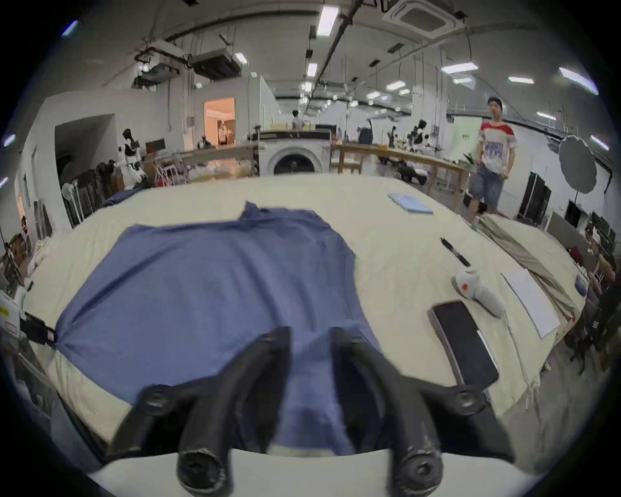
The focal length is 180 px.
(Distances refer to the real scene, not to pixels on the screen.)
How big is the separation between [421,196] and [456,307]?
70.9cm

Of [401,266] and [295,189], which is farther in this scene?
[295,189]

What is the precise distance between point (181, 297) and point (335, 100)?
9153 mm

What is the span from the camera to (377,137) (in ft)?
21.424

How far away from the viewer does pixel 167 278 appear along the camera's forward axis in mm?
293

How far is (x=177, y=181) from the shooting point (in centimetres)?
353.8

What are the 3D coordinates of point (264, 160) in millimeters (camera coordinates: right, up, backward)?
(-385, 735, -1399)

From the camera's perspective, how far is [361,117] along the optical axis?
21.655ft

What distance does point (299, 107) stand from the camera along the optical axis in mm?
6584

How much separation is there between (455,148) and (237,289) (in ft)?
19.038

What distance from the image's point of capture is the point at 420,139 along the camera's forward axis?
3170mm

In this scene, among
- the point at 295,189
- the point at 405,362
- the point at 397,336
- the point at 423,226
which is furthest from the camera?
the point at 295,189

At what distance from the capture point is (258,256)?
1.203ft

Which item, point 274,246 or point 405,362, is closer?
point 405,362

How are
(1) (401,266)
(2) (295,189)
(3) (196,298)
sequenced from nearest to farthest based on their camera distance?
(3) (196,298), (1) (401,266), (2) (295,189)

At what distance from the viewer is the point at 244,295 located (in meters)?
0.281

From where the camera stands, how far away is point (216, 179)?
1.618 metres

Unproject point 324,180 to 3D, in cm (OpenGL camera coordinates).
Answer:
(7.2, 34.8, -89.2)

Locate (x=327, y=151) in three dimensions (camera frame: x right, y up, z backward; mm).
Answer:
(140, 812, -1398)

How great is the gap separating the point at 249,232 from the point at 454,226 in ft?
2.208

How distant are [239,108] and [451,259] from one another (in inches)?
270.03

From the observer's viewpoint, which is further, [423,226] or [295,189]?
[295,189]

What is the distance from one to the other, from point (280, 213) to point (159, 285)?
32.2cm
